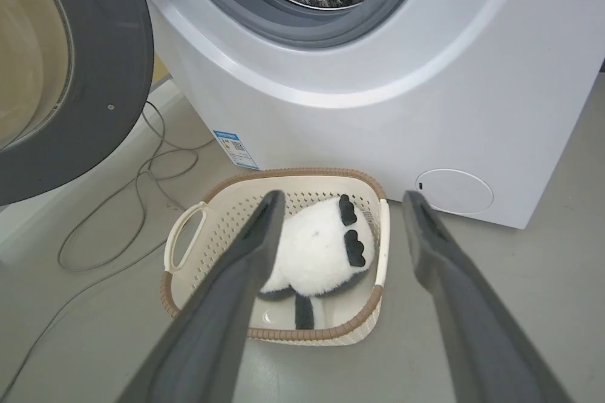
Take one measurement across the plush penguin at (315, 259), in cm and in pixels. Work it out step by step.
Actual size ≈ 17.7 cm
Opposite edges: (286, 297), (355, 207)
Size in pixels = √((355 - 286)² + (297 - 207)²) = 113 px
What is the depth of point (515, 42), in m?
0.264
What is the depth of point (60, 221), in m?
0.779
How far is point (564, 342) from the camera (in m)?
0.378
